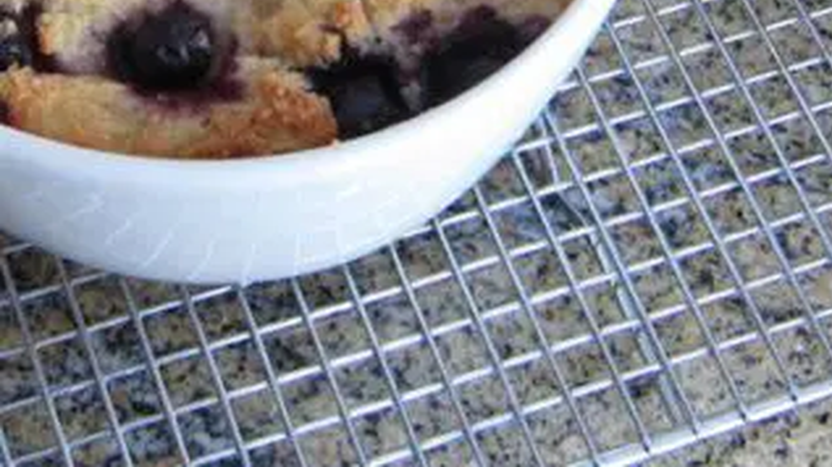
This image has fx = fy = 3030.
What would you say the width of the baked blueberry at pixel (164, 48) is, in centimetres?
1.5 centimetres.
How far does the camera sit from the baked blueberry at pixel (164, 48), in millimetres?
417 millimetres.
